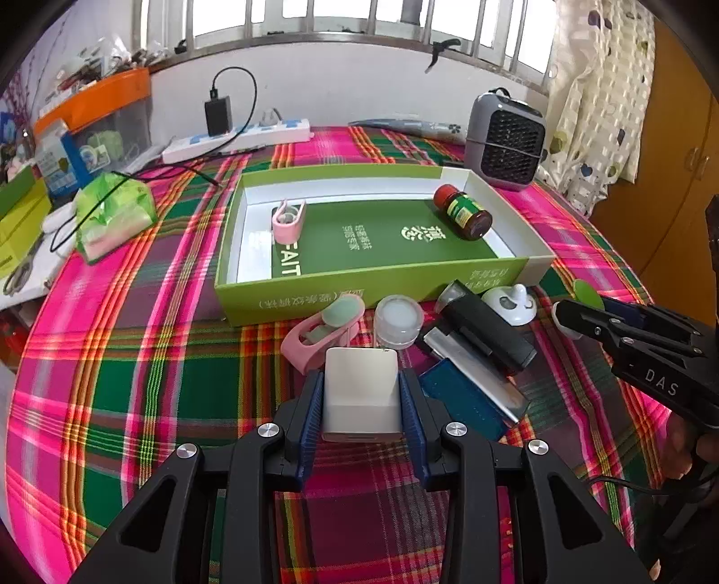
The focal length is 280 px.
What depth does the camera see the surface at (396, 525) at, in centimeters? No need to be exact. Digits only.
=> 9
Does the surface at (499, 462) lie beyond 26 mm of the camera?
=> yes
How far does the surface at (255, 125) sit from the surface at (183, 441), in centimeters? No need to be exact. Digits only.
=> 48
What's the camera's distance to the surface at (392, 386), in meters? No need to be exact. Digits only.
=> 0.11
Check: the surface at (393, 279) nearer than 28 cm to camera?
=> yes
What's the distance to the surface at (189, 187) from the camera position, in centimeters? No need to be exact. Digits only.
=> 27
